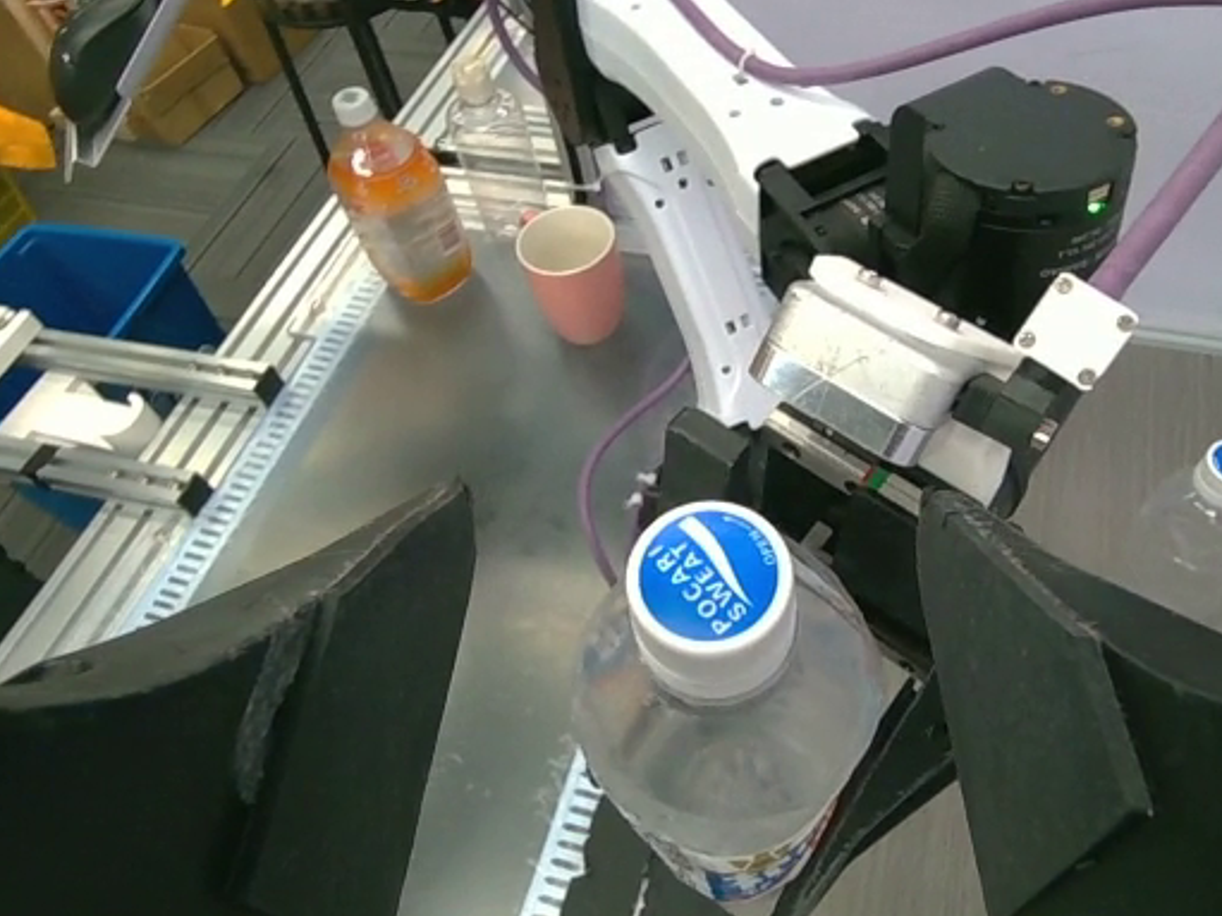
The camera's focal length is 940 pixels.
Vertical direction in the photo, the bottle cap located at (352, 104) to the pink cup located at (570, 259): down.
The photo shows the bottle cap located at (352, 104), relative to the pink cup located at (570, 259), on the left.
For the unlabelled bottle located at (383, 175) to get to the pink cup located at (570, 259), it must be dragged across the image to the right.
